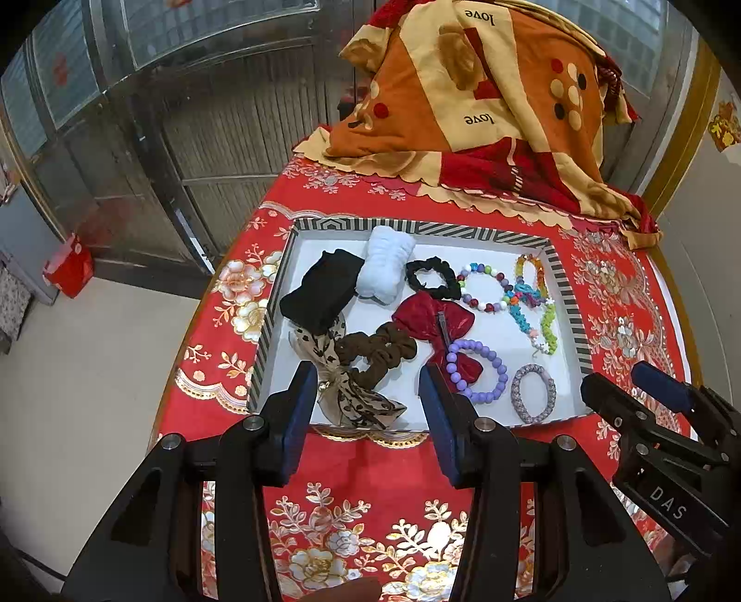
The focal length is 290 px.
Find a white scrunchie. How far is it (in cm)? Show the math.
Pixel: (389, 247)
Endpoints: (365, 258), (403, 271)
Apparent size = √((403 - 365)² + (271 - 258)²) = 40 px
Real size ≈ 4.1 cm
Distance = focal length × real size / apparent size = 290 × 4.1 / 40 = 29.7 cm
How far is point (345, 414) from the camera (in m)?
0.21
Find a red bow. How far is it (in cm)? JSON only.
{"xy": [417, 310], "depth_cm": 28.1}
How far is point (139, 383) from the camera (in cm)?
103.4
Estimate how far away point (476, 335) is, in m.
0.28
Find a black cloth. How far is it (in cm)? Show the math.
Pixel: (325, 291)
Endpoints: (305, 274), (346, 304)
Apparent size = √((346 - 305)² + (304 - 274)²) = 51 px
Real size ≈ 4.9 cm
Distance = focal length × real size / apparent size = 290 × 4.9 / 51 = 27.9 cm
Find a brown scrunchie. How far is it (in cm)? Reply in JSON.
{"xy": [384, 350], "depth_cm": 25.4}
